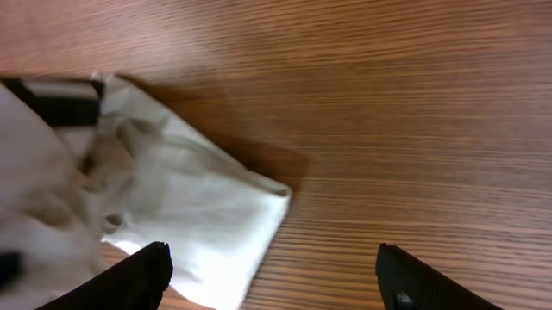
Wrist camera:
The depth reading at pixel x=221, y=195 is 22 cm.
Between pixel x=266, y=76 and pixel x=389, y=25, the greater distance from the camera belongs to pixel x=266, y=76.
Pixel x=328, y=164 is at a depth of 21 cm.
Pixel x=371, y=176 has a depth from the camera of 21 cm.
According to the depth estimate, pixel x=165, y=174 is 23 cm from the camera.
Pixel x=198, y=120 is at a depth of 23 cm.
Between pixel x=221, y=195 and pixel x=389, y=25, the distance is 17 cm.
